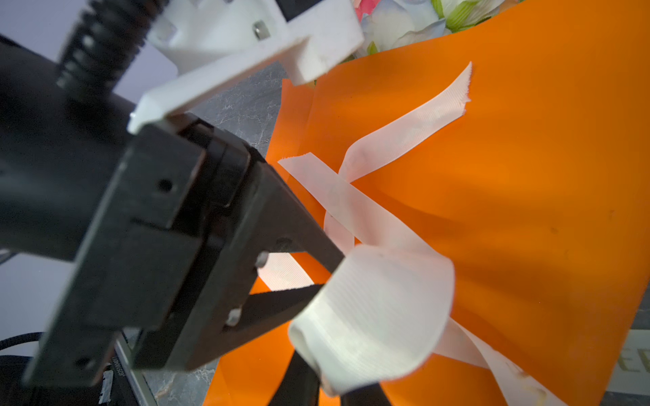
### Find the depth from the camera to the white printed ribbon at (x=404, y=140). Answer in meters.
0.162 meters.

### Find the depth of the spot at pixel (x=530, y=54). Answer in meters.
0.129 meters.

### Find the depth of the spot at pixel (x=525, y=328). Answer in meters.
0.106 meters.

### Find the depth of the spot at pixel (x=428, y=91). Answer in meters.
0.159 meters.

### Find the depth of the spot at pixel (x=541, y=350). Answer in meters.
0.102 meters.

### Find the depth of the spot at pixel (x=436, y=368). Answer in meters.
0.118 meters.

